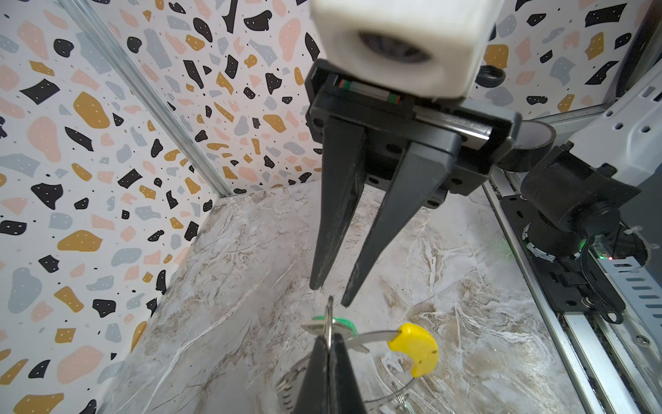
* **the spot at pixel (510, 271) depth estimate (m):** 0.353
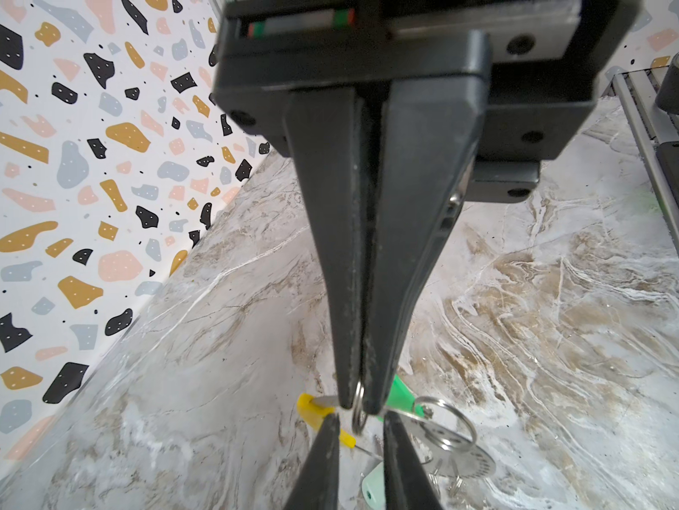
* **the spot at pixel (183, 124) depth estimate (m):** 0.604
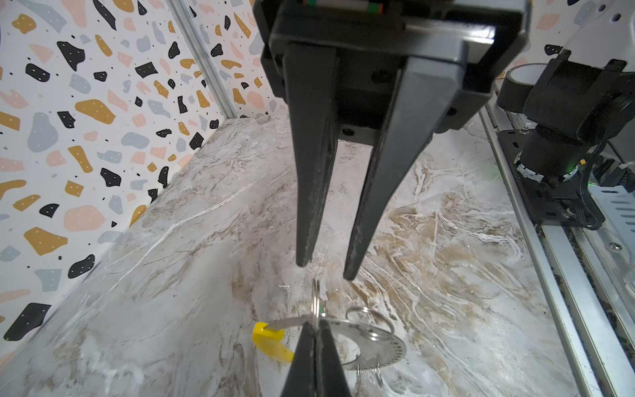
* **the spot at pixel (572, 173) depth estimate (m):** 0.316
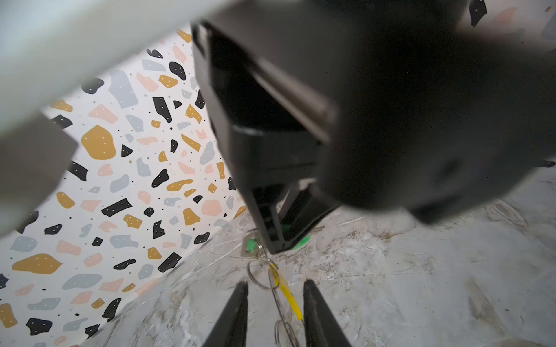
* **the spot at pixel (177, 212) depth estimate (m):** 0.538
